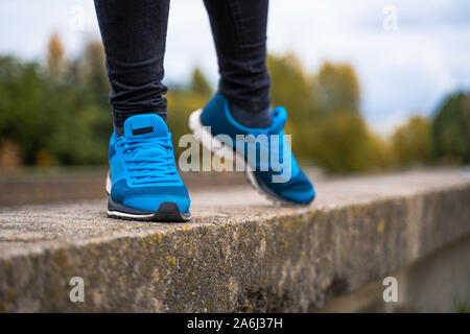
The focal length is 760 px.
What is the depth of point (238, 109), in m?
1.109
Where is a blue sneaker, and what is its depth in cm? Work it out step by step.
Position in the image: (256, 168)
Opposite edges: (204, 109), (312, 198)
Apparent span = sqrt((312 - 204)^2 + (198 - 109)^2) = 140 px
Physical span ≈ 21.0 cm
Depth = focal length * physical span / apparent span = 760 * 21.0 / 140 = 114.0 cm
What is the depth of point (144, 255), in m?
0.799
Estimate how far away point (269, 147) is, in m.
1.109
